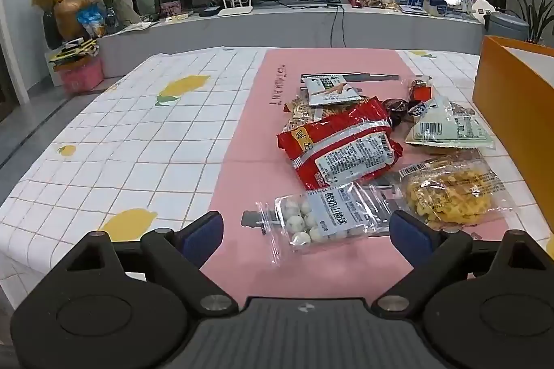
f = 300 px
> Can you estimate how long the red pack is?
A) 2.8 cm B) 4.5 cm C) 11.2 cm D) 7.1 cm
C)
